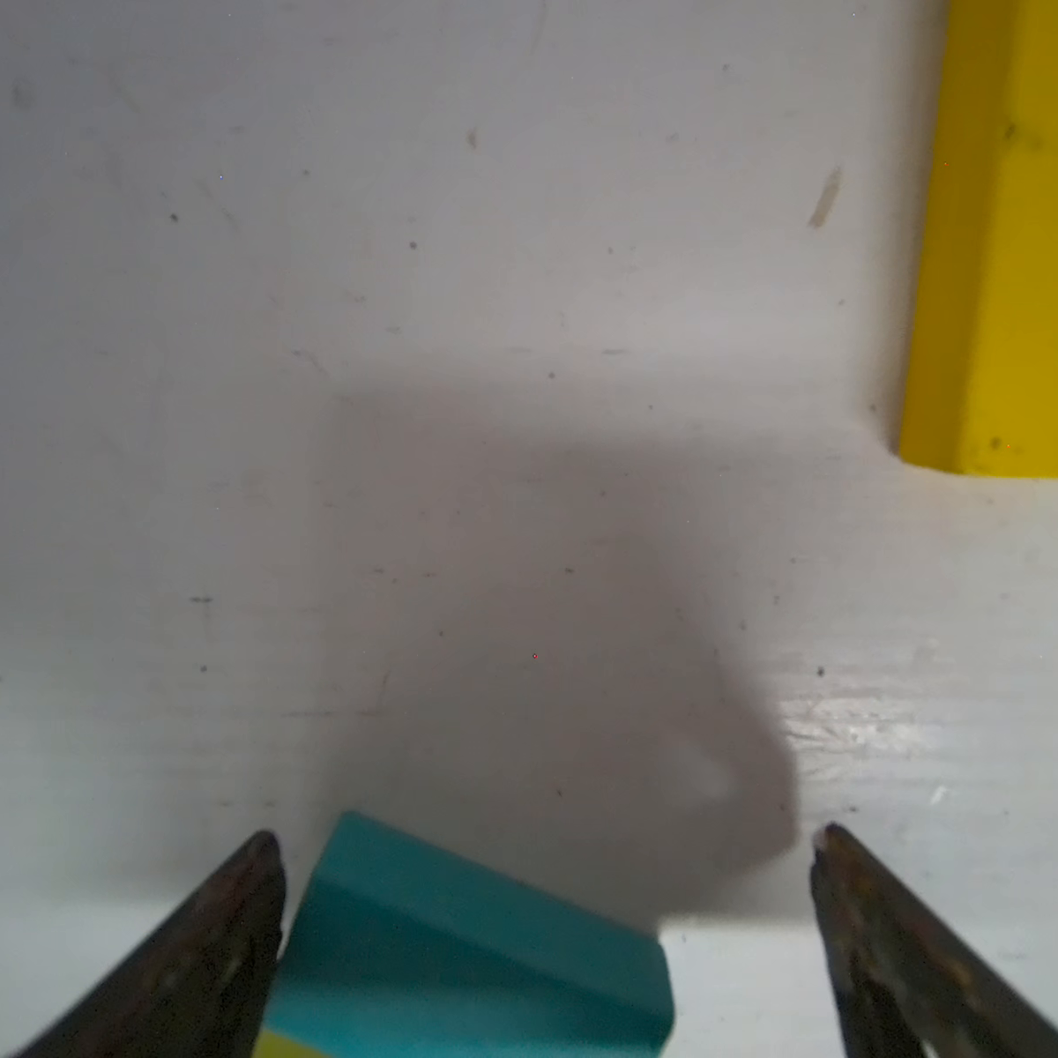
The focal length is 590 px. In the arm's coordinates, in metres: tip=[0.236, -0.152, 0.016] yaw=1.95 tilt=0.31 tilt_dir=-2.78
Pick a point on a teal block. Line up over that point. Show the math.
Teal block: pixel (468, 942)
Where the gripper would land: (541, 824)
Error right in the picture ≈ -0.011 m
Error up in the picture ≈ -0.009 m
Picture right, in the arm's axes = (cos(yaw), sin(yaw)) = (cos(1.95), sin(1.95)) = (-0.370, 0.929)
Picture up, in the arm's axes = (-sin(yaw), cos(yaw)) = (-0.929, -0.370)
Move = error right × picture right + error up × picture up = -0.011 × (-0.370, 0.929) + (-0.009) × (-0.929, -0.370) = (0.012, -0.007) m
Goal = tip + move = (0.236, -0.152) + (0.012, -0.007) = (0.248, -0.159) m
Length of the move = √(0.012² + (-0.007)²) = 0.014 m
Lined up to begin with (within 0.02 m)? 0.014 < 0.02, so yes
